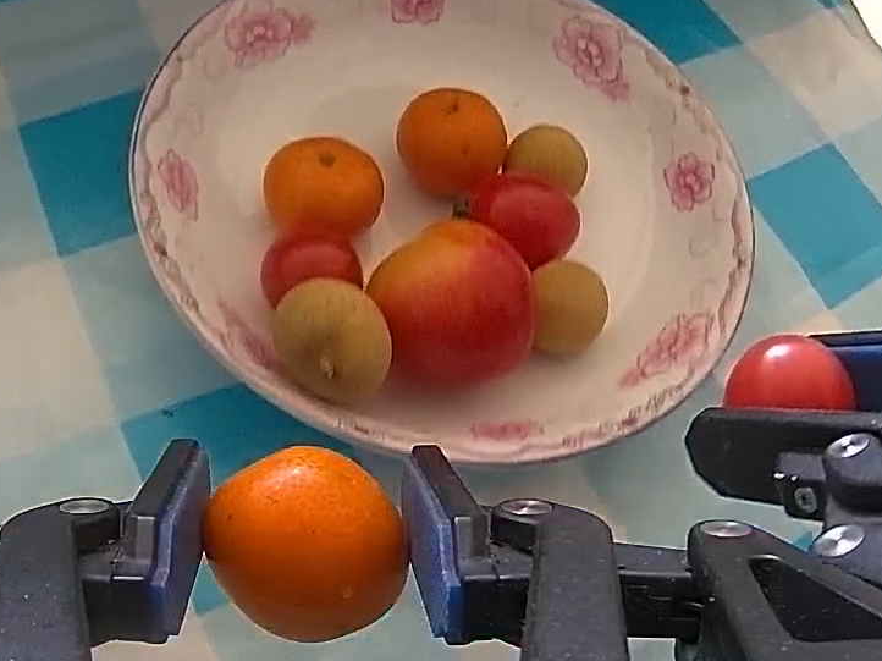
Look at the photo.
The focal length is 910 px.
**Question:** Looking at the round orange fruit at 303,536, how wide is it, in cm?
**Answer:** about 2.9 cm

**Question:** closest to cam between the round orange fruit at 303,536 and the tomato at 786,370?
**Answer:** the round orange fruit

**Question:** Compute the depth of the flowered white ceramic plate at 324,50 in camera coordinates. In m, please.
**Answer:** about 0.298 m

